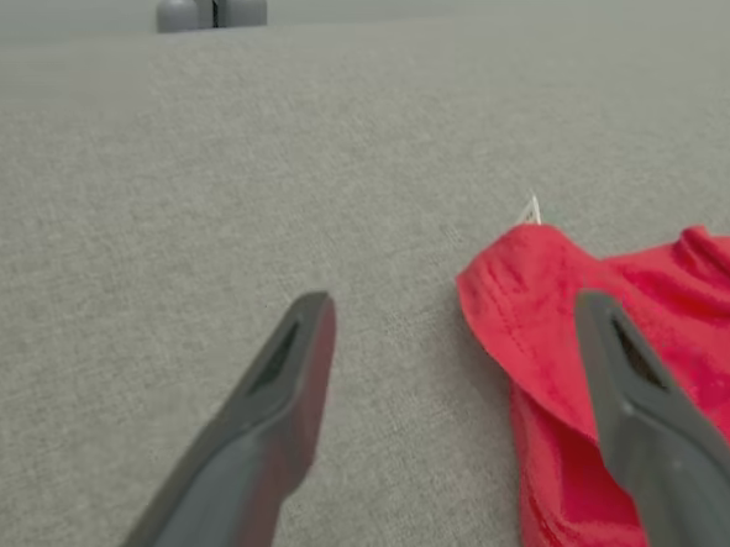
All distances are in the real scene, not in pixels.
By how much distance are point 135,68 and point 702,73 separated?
396mm

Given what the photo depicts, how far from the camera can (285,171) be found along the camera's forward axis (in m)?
0.286

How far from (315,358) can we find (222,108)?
0.248 metres

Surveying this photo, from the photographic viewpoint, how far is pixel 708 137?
1.204 feet

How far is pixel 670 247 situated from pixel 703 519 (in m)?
0.243

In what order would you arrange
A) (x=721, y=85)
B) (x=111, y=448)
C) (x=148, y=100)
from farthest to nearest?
(x=721, y=85) > (x=148, y=100) > (x=111, y=448)

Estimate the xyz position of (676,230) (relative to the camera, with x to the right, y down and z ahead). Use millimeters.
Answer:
(163, -23, 297)

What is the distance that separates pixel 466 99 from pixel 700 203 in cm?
14.8

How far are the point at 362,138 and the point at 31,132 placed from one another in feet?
0.478

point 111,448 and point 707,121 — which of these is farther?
point 707,121

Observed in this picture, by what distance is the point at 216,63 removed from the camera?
0.349 metres

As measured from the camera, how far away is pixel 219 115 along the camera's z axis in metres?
0.309

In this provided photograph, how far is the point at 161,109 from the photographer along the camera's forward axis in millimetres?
309

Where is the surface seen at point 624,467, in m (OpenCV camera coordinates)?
(0.034, 0.026, 0.077)

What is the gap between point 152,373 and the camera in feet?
0.700

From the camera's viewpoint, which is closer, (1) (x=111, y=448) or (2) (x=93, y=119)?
(1) (x=111, y=448)

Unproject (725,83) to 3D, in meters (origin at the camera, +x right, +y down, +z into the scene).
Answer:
(0.279, -0.149, 0.429)

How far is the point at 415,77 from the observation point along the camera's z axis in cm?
36.2

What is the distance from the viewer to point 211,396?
8.27 inches

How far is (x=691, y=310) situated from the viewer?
0.241m

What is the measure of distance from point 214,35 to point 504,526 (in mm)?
320

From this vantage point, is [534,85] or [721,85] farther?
[721,85]

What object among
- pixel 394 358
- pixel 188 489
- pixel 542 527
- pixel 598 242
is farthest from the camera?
pixel 598 242
